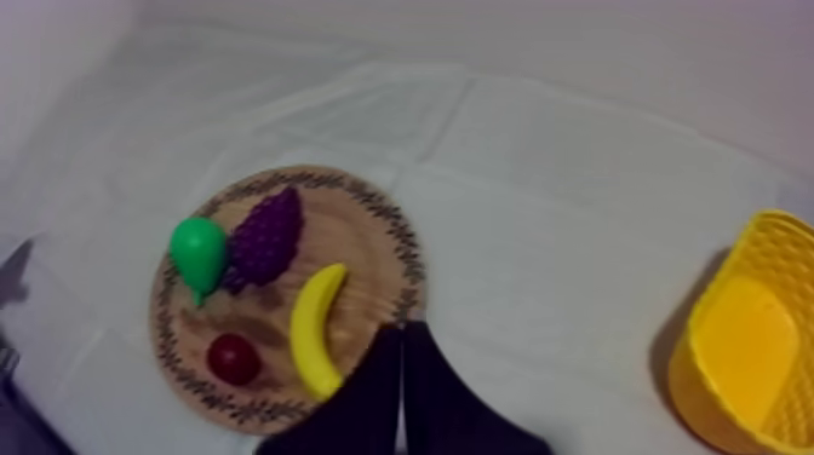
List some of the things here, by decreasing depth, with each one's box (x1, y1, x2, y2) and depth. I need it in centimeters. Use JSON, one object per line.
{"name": "round wooden plate", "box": [150, 166, 425, 434], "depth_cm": 50.1}
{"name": "purple toy grapes", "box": [222, 186, 304, 295], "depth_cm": 45.0}
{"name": "green toy fruit", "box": [170, 218, 227, 307], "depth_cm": 44.7}
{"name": "red toy fruit", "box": [207, 334, 262, 386], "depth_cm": 39.6}
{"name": "yellow toy banana", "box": [290, 264, 346, 401], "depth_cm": 39.3}
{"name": "yellow plastic basket", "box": [669, 211, 814, 455], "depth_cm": 38.4}

